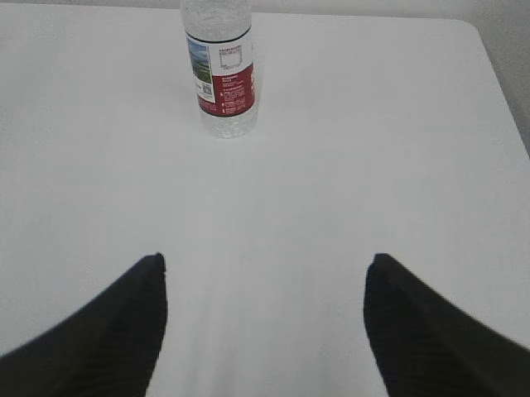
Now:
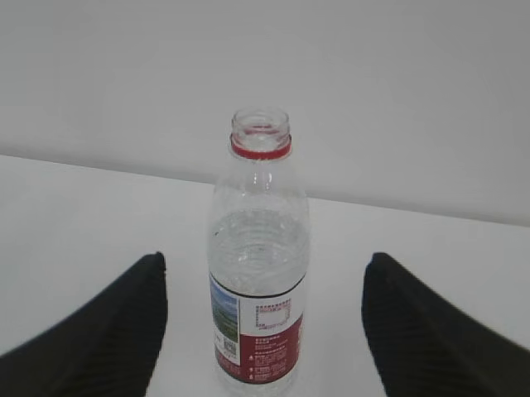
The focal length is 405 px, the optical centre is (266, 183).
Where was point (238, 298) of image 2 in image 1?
[206, 45]
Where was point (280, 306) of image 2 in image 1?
[234, 50]
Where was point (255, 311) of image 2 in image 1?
[219, 54]
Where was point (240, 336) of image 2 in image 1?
[212, 77]
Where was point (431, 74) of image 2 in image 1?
out of view
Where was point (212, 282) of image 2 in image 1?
[188, 39]
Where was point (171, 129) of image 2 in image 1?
out of view
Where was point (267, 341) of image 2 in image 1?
[230, 79]
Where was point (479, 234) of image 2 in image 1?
[398, 25]
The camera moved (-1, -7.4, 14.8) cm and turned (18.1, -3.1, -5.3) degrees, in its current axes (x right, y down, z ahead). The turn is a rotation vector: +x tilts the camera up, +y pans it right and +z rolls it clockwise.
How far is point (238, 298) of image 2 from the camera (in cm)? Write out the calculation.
In image 1: (206, 45)
Lens distortion: small
Without the rotation = (206, 45) rotated by (-18.1, 3.1, 5.3) degrees = (238, 175)
Shift in y = 175 − 298 = -123 px
Pixels from centre = 175 − 183 = -8 px
Depth = (focal length × move down − pixels from centre × move ahead) ÷ shift = (405 × (-7.4) − (-8) × 14.8) ÷ (-123) = (-2997 − (-118.4)) ÷ (-123) = -2878.6 ÷ (-123) = 23.4 cm
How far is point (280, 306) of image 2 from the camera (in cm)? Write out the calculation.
In image 1: (234, 50)
Lens distortion: small
Without the rotation = (234, 50) rotated by (-18.1, 3.1, 5.3) degrees = (263, 181)
Shift in y = 181 − 306 = -125 px
Pixels from centre = 181 − 183 = -2 px
Depth = (focal length × move down − pixels from centre × move ahead) ÷ shift = (405 × (-7.4) − (-2) × 14.8) ÷ (-125) = (-2997 − (-29.6)) ÷ (-125) = -2967.4 ÷ (-125) = 23.7 cm
